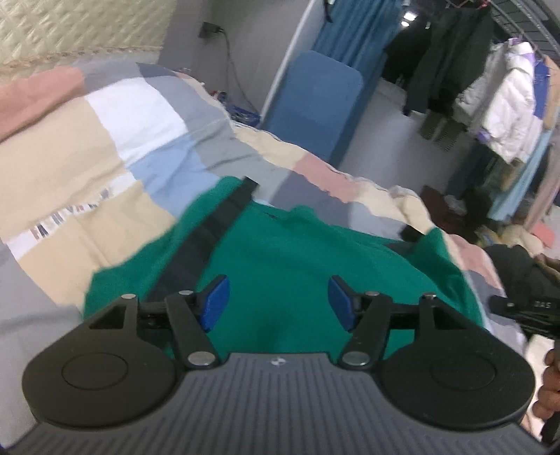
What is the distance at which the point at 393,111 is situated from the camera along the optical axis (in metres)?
2.086

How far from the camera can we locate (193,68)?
1190 millimetres

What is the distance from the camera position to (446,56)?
97.9 cm

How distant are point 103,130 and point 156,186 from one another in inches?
5.80

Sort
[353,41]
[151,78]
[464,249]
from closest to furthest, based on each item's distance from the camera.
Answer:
[151,78]
[464,249]
[353,41]

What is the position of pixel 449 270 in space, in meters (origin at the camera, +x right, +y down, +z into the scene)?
(0.280, 0.086, 0.364)

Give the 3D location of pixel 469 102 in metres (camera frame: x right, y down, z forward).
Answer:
(1.225, -0.758, 1.241)

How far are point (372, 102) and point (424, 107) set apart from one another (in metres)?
1.041

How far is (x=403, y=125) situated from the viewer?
2.123m

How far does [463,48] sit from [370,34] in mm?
1053

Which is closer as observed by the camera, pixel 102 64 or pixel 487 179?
pixel 102 64

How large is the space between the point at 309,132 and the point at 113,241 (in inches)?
49.90

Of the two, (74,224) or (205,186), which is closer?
(74,224)

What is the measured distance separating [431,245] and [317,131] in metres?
1.107

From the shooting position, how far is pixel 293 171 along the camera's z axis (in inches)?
27.72

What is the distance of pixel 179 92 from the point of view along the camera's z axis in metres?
0.547

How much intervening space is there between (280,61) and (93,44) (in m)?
1.009

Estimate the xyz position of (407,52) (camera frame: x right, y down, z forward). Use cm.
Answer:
(87.6, -115.8, 139.1)

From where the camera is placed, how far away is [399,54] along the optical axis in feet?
4.745

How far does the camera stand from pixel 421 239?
46.0cm

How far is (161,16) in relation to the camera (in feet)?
2.041

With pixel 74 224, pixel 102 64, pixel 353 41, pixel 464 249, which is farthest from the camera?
pixel 353 41

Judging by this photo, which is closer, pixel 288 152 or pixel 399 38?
pixel 288 152
